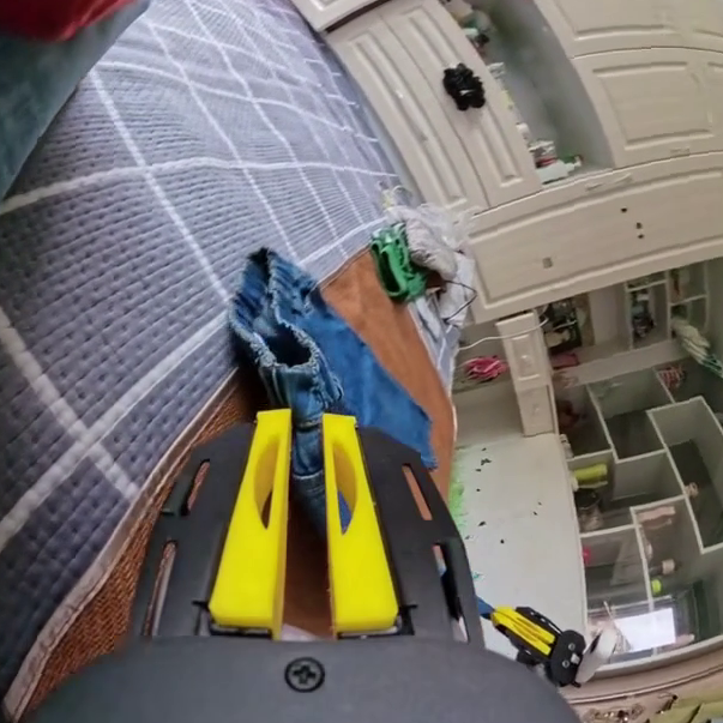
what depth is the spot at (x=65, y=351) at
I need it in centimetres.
Around 21.6 cm
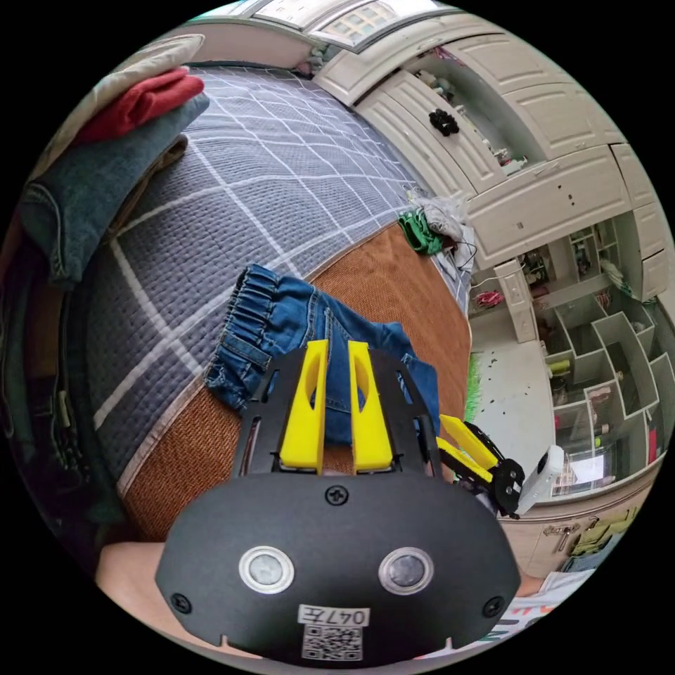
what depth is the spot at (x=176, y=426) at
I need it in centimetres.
Around 18.6 cm
